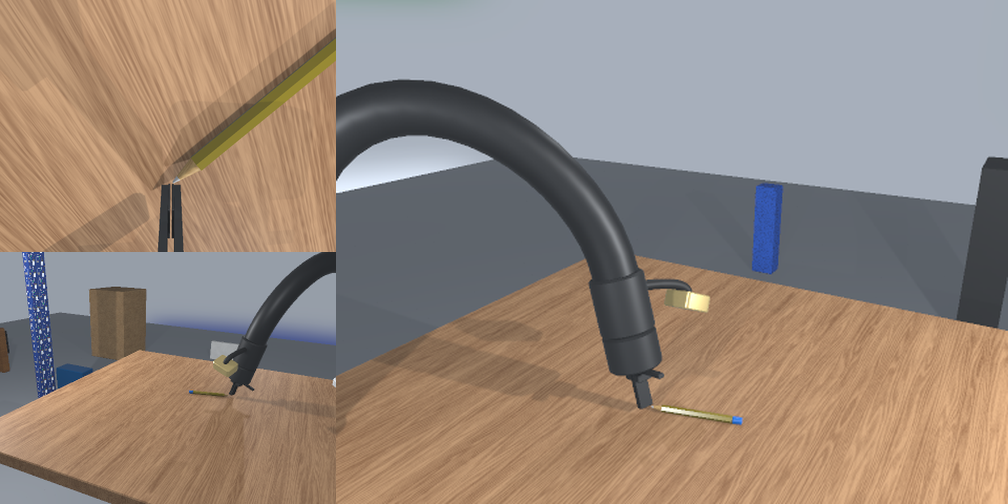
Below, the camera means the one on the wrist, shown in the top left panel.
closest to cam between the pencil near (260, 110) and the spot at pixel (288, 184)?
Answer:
The pencil near (260, 110)
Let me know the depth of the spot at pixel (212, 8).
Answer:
Roughly 10.7 cm
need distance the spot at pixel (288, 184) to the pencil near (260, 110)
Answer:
Roughly 6.5 cm
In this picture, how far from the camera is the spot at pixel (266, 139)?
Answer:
Roughly 14.2 cm
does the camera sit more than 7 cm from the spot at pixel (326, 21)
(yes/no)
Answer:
Yes
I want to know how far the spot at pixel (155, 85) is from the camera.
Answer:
Roughly 11.4 cm
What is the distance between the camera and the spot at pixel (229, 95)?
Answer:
Roughly 12.5 cm
